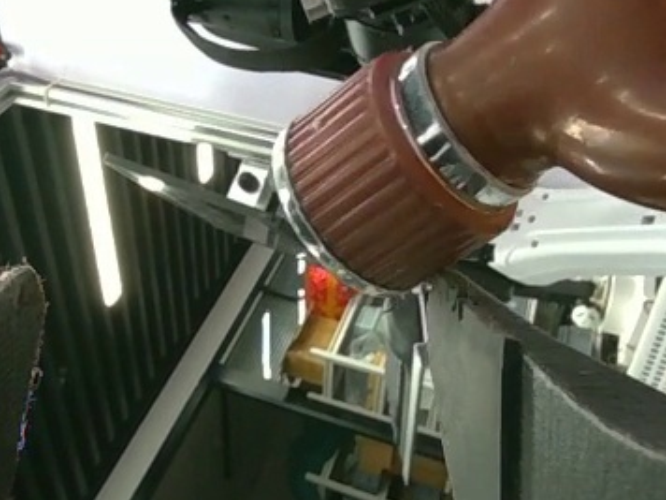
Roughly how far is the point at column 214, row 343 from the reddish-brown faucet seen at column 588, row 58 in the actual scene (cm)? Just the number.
425.4

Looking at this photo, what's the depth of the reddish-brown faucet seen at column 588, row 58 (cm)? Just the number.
11.4

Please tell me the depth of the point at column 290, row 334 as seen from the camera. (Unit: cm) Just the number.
432.8

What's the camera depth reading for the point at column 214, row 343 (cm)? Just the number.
428.2

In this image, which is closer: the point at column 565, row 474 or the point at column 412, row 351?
point at column 565, row 474

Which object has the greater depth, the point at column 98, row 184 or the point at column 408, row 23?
point at column 98, row 184

